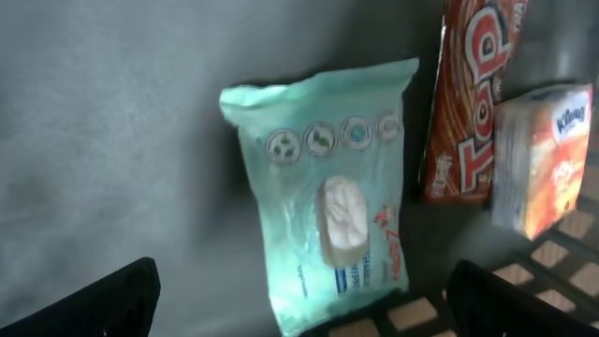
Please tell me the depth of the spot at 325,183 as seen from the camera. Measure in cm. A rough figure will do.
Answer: Approximately 13 cm
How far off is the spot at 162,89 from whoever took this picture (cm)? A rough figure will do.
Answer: Approximately 12 cm
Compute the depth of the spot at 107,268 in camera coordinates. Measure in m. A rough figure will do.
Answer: Approximately 0.14 m
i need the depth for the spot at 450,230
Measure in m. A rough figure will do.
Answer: Approximately 0.19 m
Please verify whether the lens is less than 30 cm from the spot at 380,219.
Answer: Yep
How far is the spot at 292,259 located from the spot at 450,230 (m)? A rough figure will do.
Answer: Approximately 0.11 m
